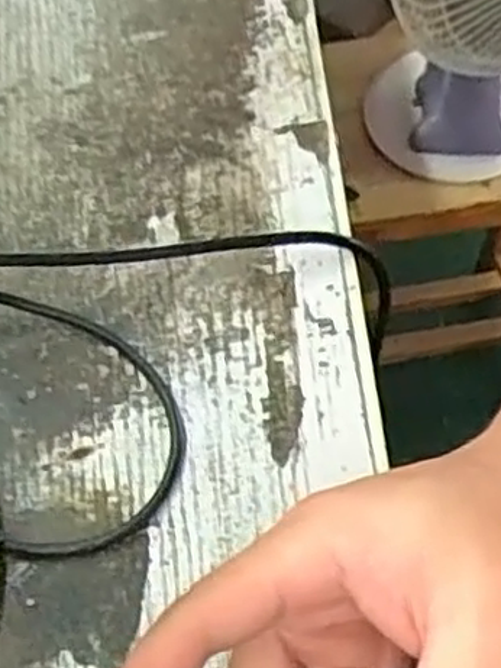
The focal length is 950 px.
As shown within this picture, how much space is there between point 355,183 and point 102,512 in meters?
0.561

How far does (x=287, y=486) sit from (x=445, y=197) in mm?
549

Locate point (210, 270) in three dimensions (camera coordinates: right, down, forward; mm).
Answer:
(-17, -25, 397)

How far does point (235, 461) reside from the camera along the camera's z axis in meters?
0.347

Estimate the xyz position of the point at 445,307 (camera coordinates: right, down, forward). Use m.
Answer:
(0.219, -0.025, 1.127)

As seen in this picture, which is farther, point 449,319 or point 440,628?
point 449,319

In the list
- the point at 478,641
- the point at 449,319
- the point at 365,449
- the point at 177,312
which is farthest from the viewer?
the point at 449,319

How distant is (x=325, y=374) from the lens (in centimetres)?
37.0

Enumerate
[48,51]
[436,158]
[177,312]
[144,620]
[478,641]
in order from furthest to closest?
[436,158] > [48,51] > [177,312] > [144,620] > [478,641]

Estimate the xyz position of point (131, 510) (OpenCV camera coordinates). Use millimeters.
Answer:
(-43, 63, 335)

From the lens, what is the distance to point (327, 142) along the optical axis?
434mm

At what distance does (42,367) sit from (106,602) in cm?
10.3

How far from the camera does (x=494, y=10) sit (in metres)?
0.690

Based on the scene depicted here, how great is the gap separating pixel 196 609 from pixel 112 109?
11.02 inches

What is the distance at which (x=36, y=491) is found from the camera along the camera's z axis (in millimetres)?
340

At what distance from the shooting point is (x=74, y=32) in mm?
482

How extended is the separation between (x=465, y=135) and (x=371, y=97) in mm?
97

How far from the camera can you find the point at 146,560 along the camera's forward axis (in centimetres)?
32.5

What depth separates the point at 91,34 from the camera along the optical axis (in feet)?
1.574

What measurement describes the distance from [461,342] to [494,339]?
36 millimetres

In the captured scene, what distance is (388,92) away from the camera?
896 millimetres

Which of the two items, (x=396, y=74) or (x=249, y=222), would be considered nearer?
(x=249, y=222)

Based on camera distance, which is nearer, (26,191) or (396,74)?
(26,191)
